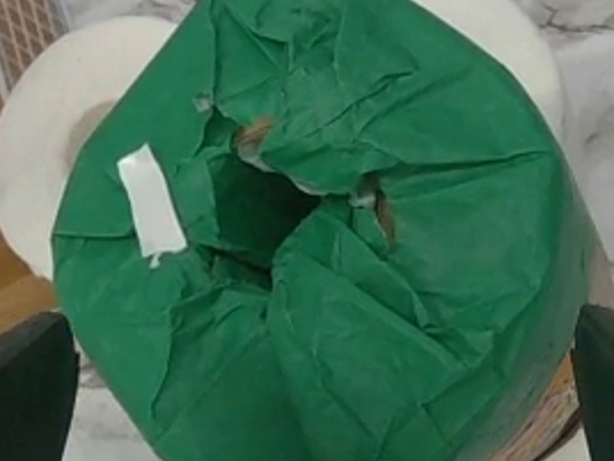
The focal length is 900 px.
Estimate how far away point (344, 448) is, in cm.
15.9
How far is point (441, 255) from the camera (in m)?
0.161
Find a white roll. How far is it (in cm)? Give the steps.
Pixel: (72, 83)
Edge pixels: (5, 238), (111, 20)
Size in pixels = sqrt((111 - 5)^2 + (238 - 20)^2) = 242 px
True size: about 9.2 cm
Distance = focal length * true size / size in pixels = 900 * 9.2 / 242 = 34.2 cm
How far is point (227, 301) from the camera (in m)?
0.179
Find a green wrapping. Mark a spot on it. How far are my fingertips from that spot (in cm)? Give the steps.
Where the fingertips would meet: pixel (319, 333), depth: about 14.9 cm
Green wrapping: pixel (358, 324), depth: about 16.2 cm
Ahead = object depth - fingertip depth = 16.2 - 14.9 = 1.3 cm
Right of the fingertips: about 0.6 cm
Down from the fingertips: about 0.0 cm
Total distance = sqrt(ahead^2 + right^2 + down^2) = sqrt(1.3^2 + 0.6^2 + 0.0^2) = 1.4 cm
